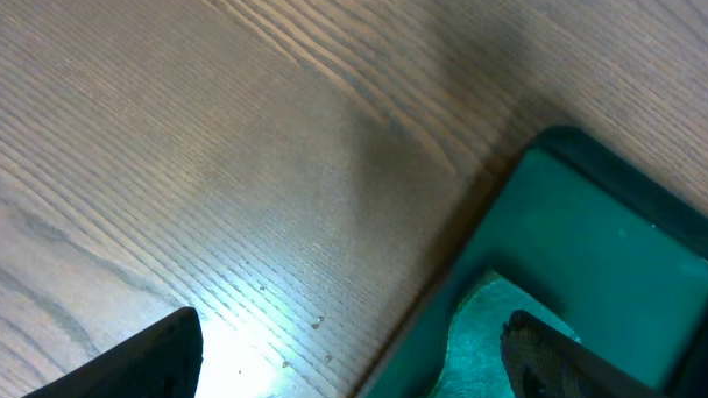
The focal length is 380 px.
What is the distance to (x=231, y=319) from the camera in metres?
0.257

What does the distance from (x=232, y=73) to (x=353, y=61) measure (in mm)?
87

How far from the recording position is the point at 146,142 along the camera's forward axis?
0.862 feet

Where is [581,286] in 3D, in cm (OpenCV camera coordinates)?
(16.1, 6.2, 26.6)

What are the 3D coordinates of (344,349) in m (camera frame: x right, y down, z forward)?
(-0.007, 0.103, 0.259)

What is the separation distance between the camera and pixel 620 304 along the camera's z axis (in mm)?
266

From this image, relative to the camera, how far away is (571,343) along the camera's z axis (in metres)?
0.074

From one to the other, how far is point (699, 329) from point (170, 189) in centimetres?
38.3

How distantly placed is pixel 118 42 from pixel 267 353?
0.798 feet

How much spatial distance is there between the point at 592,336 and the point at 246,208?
0.257 metres

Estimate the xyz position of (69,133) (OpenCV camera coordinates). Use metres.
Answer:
(-0.199, -0.046, 0.261)

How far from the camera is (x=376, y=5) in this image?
0.277 meters

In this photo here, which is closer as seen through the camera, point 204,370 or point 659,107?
point 204,370

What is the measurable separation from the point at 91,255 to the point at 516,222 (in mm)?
295

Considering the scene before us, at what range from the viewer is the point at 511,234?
0.872 ft

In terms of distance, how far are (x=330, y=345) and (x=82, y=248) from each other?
0.597 feet

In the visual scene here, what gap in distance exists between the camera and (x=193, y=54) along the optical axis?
268mm

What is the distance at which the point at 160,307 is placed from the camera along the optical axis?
25.5cm

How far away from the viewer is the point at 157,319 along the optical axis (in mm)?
255

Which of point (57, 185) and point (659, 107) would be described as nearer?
point (57, 185)
